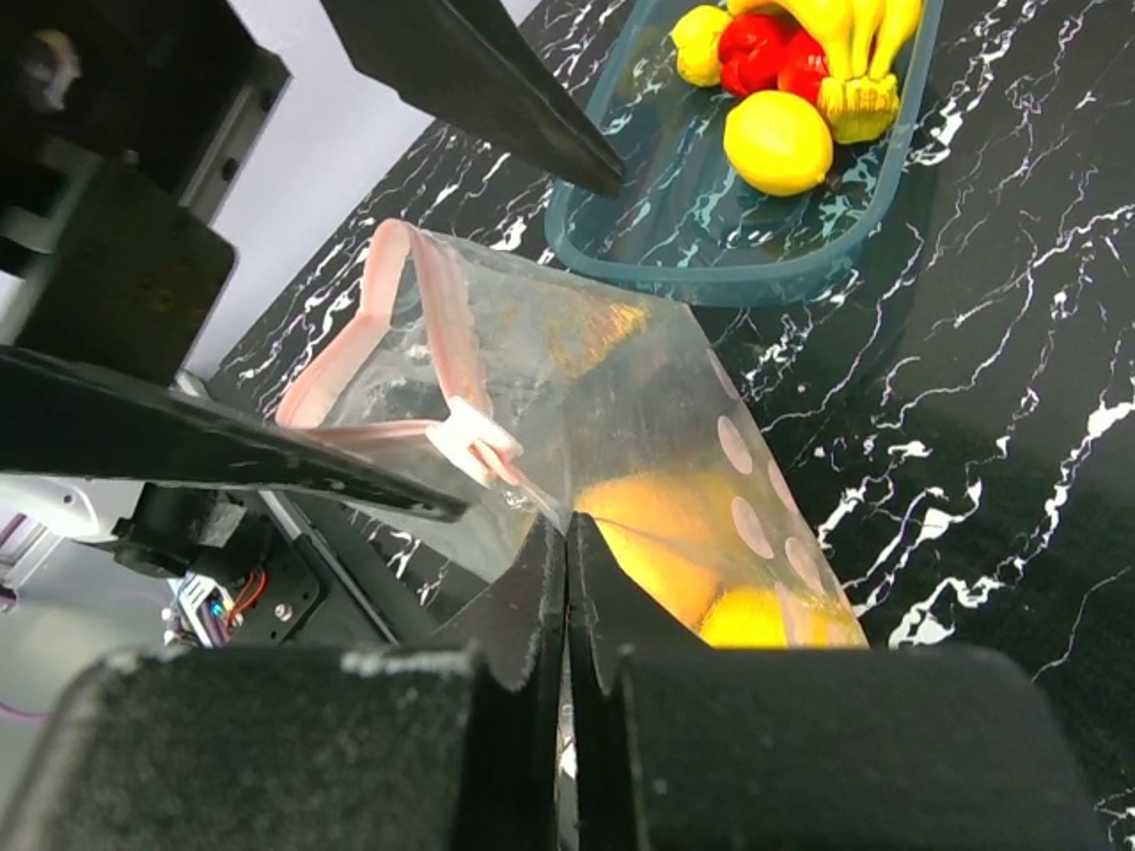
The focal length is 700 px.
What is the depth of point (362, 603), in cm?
54.7
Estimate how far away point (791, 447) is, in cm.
45.5
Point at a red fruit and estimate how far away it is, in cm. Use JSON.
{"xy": [802, 75], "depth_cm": 51.1}
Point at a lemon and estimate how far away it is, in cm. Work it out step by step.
Pixel: (777, 137)
Endpoints: (748, 97), (809, 189)
Apparent size = √((809 − 748)² + (189 − 97)²) = 110 px
True size ≈ 8.2 cm
Depth = focal length × true size ÷ apparent size = 700 × 8.2 ÷ 110 = 52.2 cm
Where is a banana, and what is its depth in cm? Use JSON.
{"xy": [892, 34], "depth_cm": 48.5}
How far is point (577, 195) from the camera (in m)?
0.63
